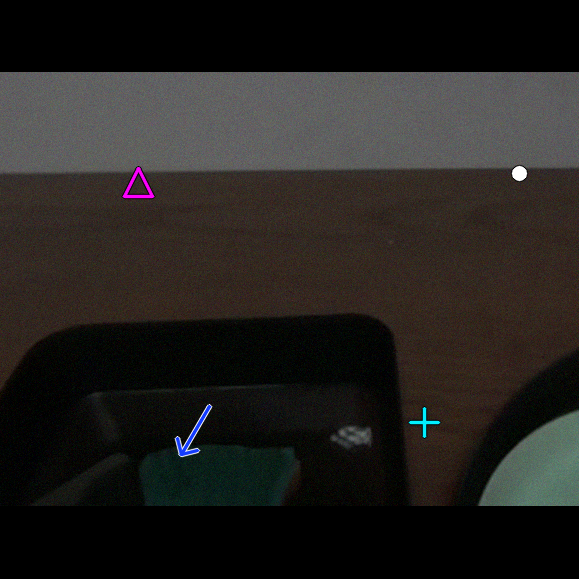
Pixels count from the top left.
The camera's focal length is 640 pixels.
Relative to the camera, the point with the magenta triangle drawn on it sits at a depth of 62.0cm.
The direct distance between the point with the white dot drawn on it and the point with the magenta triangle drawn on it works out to 35.5cm.
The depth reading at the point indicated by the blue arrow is 28.0cm.
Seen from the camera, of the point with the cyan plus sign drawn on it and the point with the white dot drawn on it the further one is the point with the white dot drawn on it.
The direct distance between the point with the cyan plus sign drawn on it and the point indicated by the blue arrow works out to 12.3cm.
